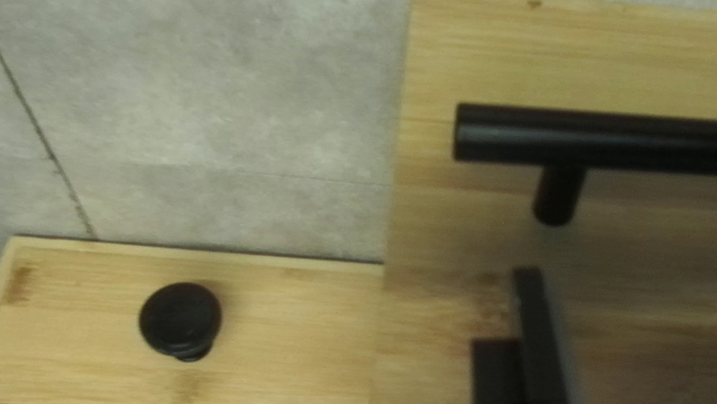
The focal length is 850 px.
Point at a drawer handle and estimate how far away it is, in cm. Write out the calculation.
Location: (180, 312)
Opposite edges: (143, 305), (218, 332)
Size in pixels = √((218 - 143)² + (332 - 305)²) = 80 px
Actual size ≈ 3.2 cm
Depth = focal length × actual size / size in pixels = 850 × 3.2 / 80 = 34.0 cm
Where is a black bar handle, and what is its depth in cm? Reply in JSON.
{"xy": [564, 140], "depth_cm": 18.3}
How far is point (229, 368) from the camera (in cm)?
35.4
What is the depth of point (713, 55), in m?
0.240
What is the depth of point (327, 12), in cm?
25.4
